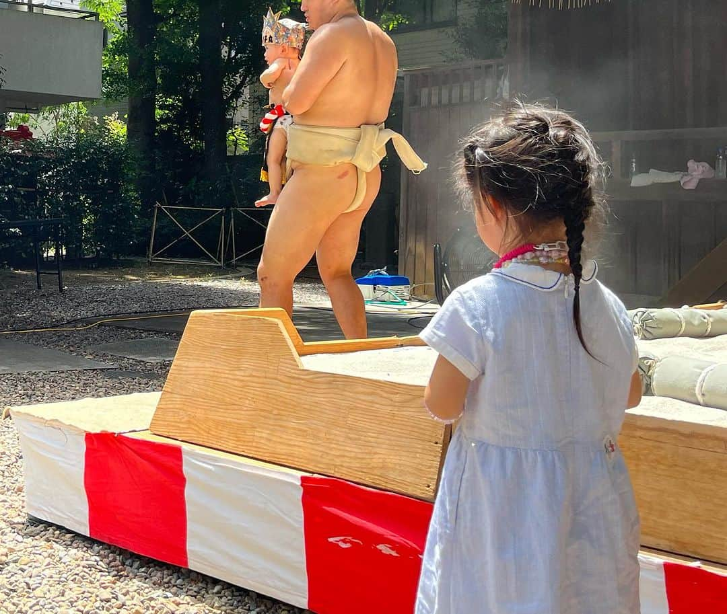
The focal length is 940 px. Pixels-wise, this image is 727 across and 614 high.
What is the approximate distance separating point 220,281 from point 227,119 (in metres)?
7.31

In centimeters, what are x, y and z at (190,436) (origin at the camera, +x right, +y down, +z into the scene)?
(-50, 37, 270)

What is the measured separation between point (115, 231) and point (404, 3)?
306 inches

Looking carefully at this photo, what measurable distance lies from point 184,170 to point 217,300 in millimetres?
8508

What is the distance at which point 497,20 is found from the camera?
15.7m

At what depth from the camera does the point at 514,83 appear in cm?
923

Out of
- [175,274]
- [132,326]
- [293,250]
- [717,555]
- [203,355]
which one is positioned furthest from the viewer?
[175,274]

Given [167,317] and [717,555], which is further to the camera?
[167,317]

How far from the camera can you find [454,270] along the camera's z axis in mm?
8133

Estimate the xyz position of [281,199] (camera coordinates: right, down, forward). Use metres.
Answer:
(-0.30, -0.40, 3.45)

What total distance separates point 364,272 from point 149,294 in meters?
4.24

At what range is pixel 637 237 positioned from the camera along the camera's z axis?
9.22 m

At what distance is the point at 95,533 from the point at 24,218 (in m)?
10.4

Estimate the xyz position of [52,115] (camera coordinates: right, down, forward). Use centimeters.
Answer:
(-893, -551, 2694)

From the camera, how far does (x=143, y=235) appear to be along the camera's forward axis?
15930 millimetres

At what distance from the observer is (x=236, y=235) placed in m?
15.8

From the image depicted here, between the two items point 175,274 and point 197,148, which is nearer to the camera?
point 175,274

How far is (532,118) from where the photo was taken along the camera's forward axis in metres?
1.58

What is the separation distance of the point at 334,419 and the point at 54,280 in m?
10.1

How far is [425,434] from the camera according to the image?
2105 millimetres

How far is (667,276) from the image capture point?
896 cm

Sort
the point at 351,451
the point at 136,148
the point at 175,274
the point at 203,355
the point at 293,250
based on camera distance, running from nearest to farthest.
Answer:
1. the point at 351,451
2. the point at 203,355
3. the point at 293,250
4. the point at 175,274
5. the point at 136,148

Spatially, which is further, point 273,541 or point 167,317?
point 167,317
